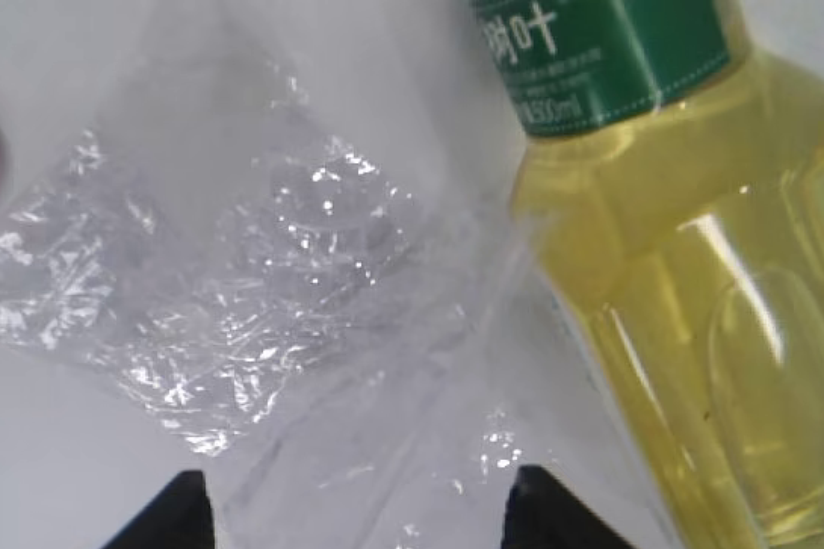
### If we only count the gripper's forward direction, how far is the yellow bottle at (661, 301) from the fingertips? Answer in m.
The yellow bottle at (661, 301): 0.021 metres.

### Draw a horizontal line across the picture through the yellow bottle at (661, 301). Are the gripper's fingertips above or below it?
The gripper's fingertips appear below the yellow bottle at (661, 301) in the picture.

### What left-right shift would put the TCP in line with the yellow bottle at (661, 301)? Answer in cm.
It's 5.5 centimetres to the right.

